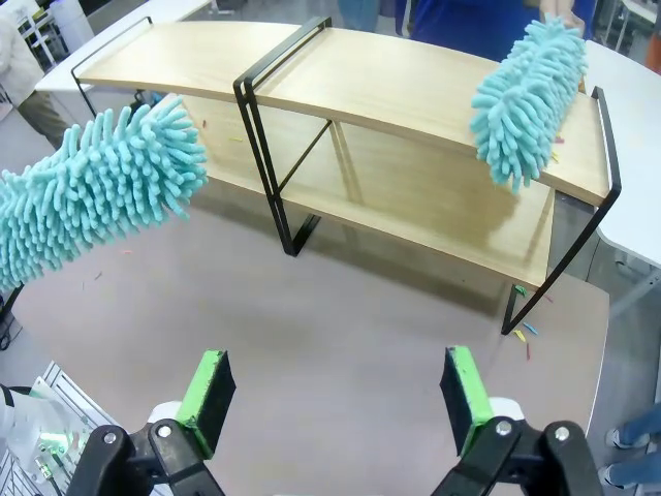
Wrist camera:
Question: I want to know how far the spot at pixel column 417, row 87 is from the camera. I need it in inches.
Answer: 15.2 in.

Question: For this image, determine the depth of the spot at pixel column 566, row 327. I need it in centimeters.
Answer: 56.5 cm.

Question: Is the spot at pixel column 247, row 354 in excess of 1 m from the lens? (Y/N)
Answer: N.

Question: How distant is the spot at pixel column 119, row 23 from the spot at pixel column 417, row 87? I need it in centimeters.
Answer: 206.9 cm.

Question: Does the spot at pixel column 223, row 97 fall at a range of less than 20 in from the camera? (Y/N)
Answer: Y.

